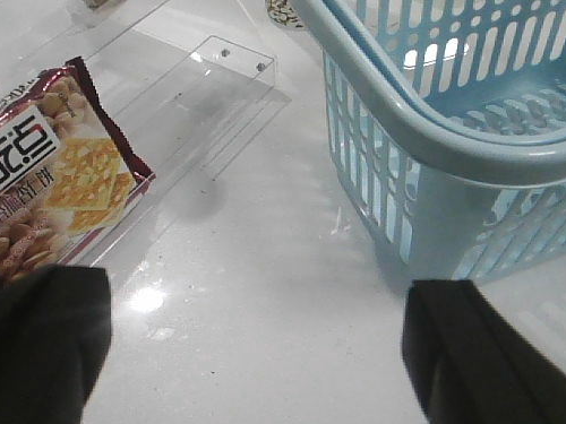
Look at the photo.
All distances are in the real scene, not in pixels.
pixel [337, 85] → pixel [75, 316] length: 31.0 cm.
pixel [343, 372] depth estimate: 37.3 cm.
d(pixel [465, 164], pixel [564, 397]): 17.8 cm.
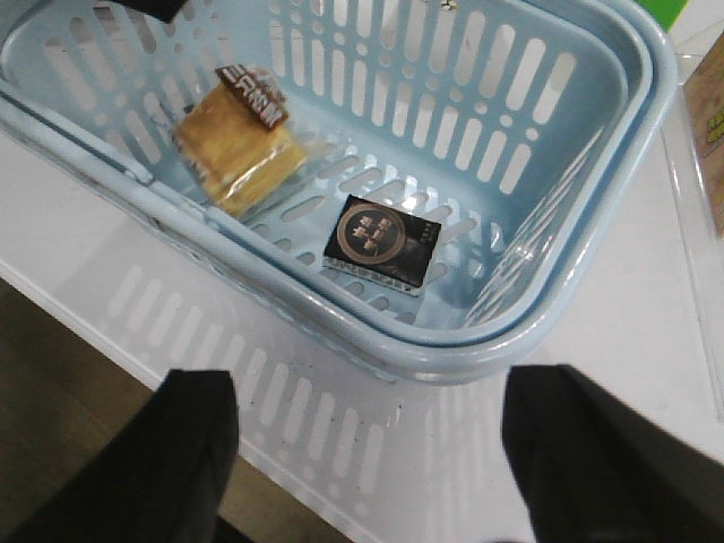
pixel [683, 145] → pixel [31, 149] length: 48.1 cm.
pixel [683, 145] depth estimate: 47.6 cm.
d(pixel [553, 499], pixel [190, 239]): 18.1 cm.
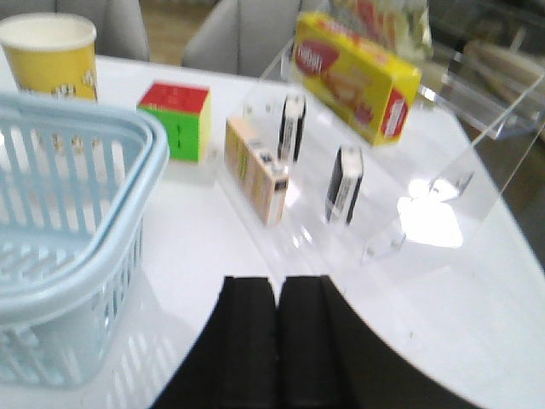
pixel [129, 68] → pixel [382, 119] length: 59.7 cm.
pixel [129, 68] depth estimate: 84.7 cm.
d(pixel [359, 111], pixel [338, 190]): 9.8 cm.
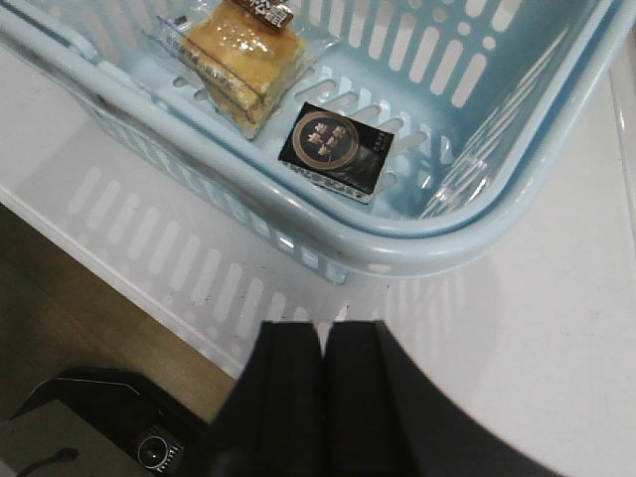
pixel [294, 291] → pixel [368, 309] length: 5.4 cm.
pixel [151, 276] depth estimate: 35.3 cm.
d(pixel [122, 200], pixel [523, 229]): 30.7 cm.
